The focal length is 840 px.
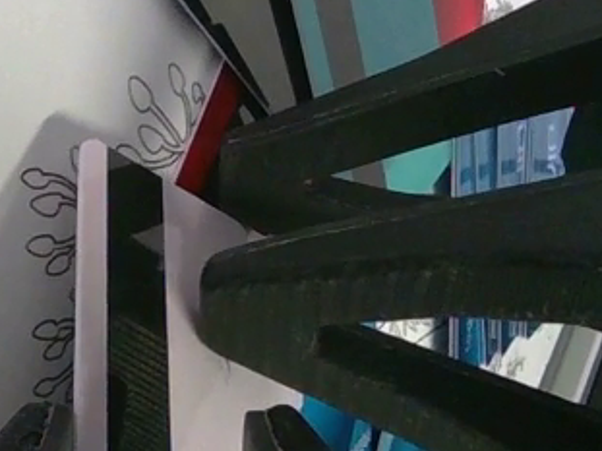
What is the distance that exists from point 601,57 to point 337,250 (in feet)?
0.157

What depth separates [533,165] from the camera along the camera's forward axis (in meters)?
0.265

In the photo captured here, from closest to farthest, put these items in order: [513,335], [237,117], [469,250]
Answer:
[469,250] < [237,117] < [513,335]

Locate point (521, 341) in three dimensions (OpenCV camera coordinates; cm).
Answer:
(6.8, 3.6, 28.6)

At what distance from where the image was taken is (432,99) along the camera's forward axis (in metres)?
0.125

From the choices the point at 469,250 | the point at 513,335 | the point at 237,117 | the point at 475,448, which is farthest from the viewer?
the point at 513,335

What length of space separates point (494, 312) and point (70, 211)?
0.055 meters

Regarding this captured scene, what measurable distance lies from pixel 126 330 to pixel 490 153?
0.155 m

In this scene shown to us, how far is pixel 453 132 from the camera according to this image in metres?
0.129

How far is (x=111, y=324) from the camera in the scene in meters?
0.102

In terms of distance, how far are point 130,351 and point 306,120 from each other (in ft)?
0.148

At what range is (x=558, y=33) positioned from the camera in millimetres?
123

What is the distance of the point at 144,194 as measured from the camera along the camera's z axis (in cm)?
11.4

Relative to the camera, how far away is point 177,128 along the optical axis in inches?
5.09

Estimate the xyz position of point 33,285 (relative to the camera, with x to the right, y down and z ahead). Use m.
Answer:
(-0.035, 0.008, 0.108)

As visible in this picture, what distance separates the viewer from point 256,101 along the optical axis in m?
0.146

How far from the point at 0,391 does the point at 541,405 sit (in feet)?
0.241

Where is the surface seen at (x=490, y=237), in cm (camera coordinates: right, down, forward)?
(2.0, 0.1, 9.9)

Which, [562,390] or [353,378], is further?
[562,390]

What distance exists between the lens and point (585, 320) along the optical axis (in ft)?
0.321

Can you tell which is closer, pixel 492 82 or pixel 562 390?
pixel 492 82

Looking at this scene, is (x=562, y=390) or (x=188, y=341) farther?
(x=562, y=390)
